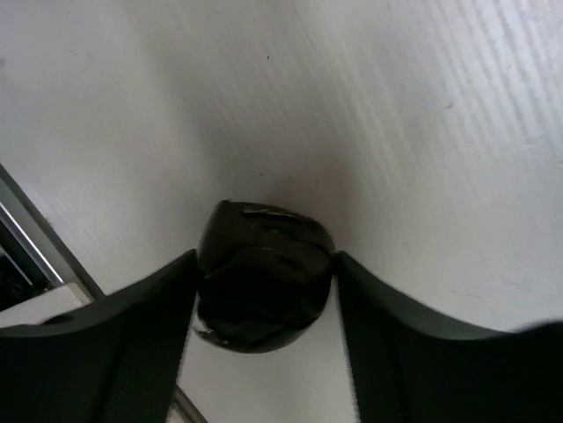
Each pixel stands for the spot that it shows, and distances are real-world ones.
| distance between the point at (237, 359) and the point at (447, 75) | 179mm |
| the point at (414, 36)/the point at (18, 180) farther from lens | The point at (18, 180) |
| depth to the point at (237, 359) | 204mm |
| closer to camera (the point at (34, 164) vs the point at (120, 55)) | The point at (120, 55) |
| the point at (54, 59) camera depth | 151mm |
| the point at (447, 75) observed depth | 116mm |
